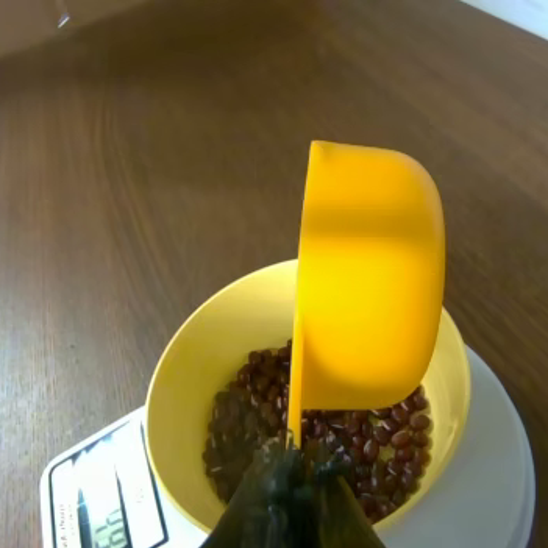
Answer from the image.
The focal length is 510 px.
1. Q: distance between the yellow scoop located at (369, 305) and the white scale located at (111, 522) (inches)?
Best guess: 7.9 in.
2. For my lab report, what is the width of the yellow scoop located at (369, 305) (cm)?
2.8 cm, roughly.
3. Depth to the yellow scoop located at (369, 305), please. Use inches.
3.8 in from the camera.
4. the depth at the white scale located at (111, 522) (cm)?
Depth: 23.2 cm.
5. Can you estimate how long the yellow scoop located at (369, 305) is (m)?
Maybe 0.054 m.
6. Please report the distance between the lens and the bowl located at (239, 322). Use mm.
Approximately 229 mm.
